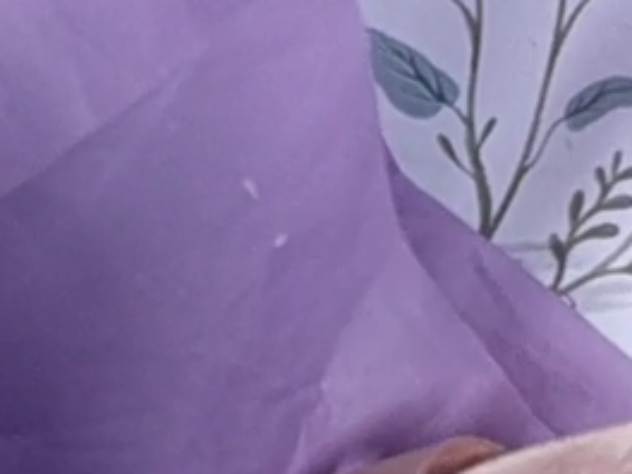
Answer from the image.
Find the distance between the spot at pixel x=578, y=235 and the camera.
Approximately 14.8 cm.

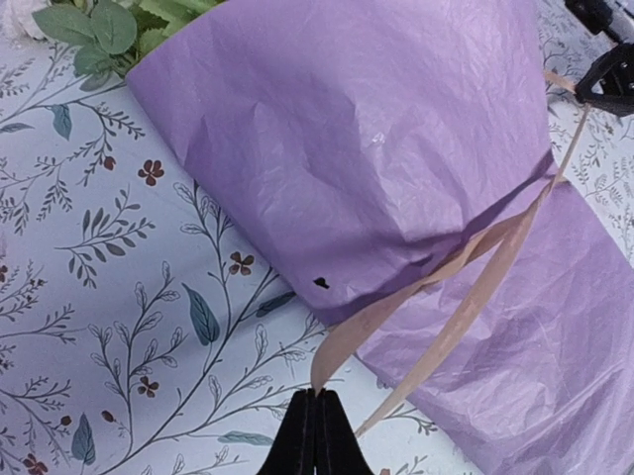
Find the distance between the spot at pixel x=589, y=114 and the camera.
Approximately 27.6 cm.

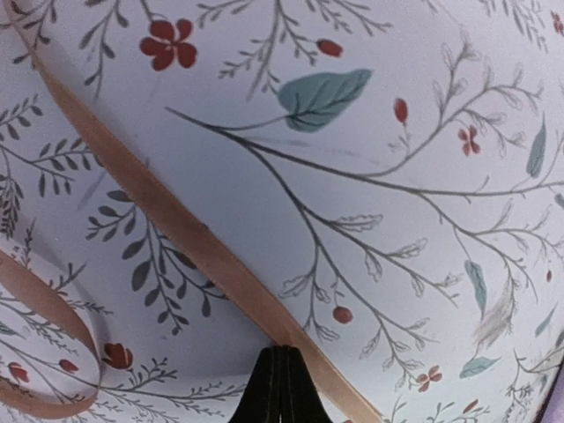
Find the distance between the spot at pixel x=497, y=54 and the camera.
Approximately 9.5 cm.

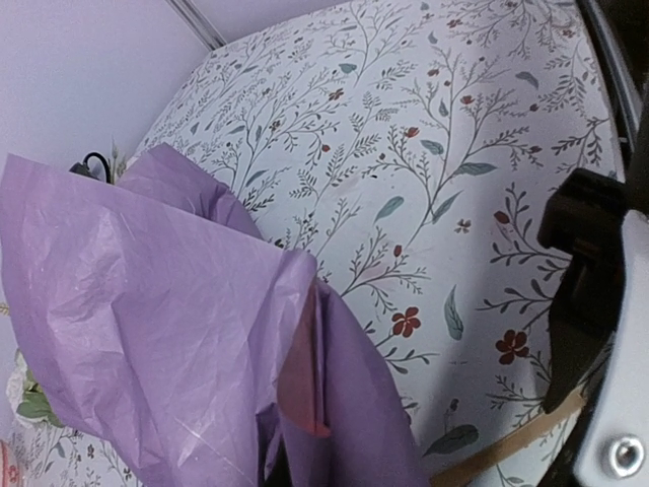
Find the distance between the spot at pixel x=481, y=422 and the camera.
Approximately 14.5 cm.

